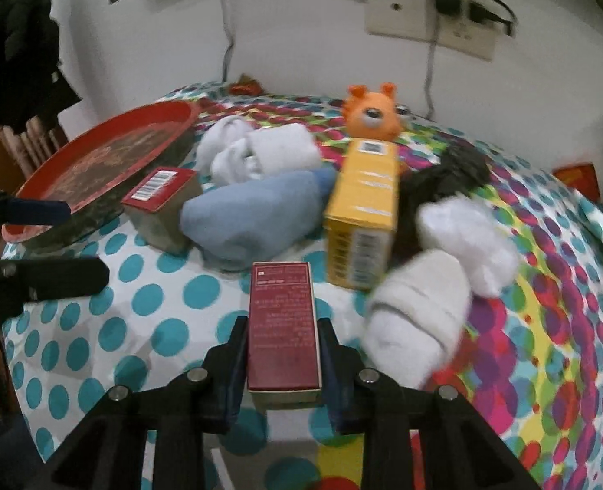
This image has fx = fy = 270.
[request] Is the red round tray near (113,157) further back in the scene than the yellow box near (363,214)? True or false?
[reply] true
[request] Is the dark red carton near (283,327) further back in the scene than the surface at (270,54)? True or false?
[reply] false
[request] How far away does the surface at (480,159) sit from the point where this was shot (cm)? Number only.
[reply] 17.2
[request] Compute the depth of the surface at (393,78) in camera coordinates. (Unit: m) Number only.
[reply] 0.304
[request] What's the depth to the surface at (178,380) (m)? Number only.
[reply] 0.068
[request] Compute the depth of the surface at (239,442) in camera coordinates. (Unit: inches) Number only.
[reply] 3.7
